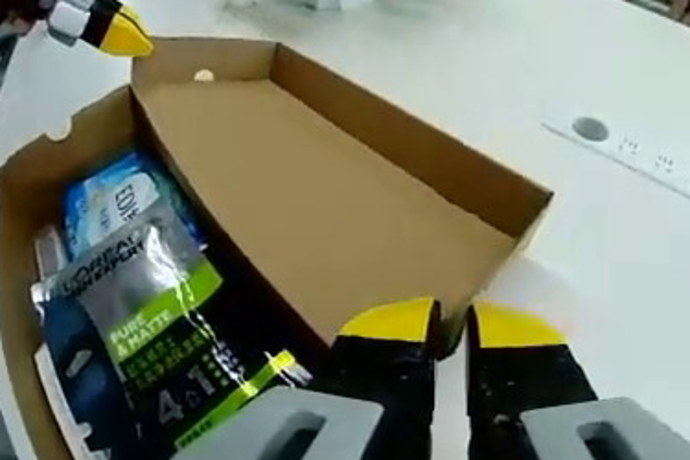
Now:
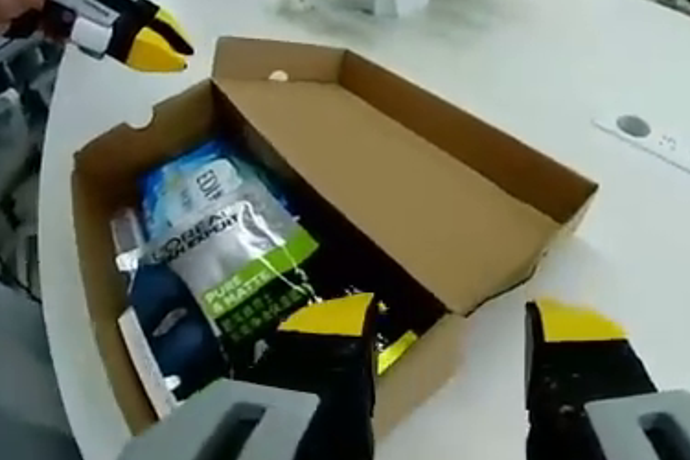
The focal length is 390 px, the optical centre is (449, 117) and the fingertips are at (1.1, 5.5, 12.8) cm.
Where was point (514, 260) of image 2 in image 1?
[459, 284]
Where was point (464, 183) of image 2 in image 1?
[404, 193]
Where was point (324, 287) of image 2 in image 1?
[227, 330]
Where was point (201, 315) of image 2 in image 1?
[106, 358]
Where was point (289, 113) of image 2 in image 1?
[211, 119]
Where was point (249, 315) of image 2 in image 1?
[152, 360]
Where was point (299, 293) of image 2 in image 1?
[201, 336]
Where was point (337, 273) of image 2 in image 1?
[241, 313]
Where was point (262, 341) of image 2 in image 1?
[165, 391]
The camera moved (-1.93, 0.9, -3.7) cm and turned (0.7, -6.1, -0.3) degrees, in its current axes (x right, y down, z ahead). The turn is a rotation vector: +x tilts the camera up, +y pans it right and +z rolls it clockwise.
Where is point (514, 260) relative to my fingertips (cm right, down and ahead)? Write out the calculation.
In image 1: (459, 284)
Lens distortion: too large to triangulate
Depth by eye ≈ 20.4 cm
Right of the camera ≈ 3.6 cm
Down from the camera ≈ 7.9 cm
From the fingertips = (right, down, depth) - fingertips = (3.6, 7.9, 20.4) - (1.1, 5.5, 12.8) = (2.5, 2.4, 7.6) cm
Between the fingers? no
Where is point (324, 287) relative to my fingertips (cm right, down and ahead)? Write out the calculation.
In image 1: (227, 330)
Lens distortion: too large to triangulate
Depth by eye ≈ 17.7 cm
Right of the camera ≈ -6.3 cm
Down from the camera ≈ 8.6 cm
From the fingertips = (right, down, depth) - fingertips = (-6.3, 8.6, 17.7) - (1.1, 5.5, 12.8) = (-7.4, 3.1, 4.9) cm
Between the fingers? no
